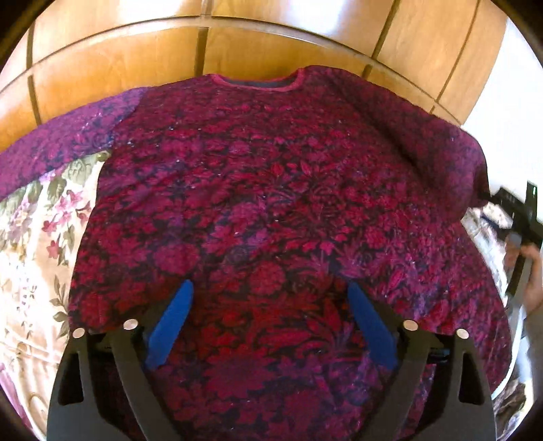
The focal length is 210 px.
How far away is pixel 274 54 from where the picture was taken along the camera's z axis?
0.335 metres

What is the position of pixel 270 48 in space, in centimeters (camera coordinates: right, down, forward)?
(-0.5, -37.3, 32.0)

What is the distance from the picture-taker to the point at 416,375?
0.134 feet

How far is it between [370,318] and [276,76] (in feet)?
1.595

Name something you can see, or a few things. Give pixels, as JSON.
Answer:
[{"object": "floral bedspread", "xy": [41, 237]}]

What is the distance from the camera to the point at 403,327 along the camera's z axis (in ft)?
0.211

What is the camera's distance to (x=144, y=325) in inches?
2.76

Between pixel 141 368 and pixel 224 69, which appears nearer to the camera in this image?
pixel 141 368

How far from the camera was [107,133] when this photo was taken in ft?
0.531

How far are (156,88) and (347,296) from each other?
35.2cm

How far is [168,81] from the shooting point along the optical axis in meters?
0.306

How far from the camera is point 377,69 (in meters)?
0.416

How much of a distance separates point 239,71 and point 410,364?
0.489m

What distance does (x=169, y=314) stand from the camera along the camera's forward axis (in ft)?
0.266

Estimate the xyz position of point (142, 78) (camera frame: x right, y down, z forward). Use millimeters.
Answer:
(-254, -290, 272)

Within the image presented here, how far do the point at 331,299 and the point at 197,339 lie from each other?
7.6cm

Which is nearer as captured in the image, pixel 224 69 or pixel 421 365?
pixel 421 365
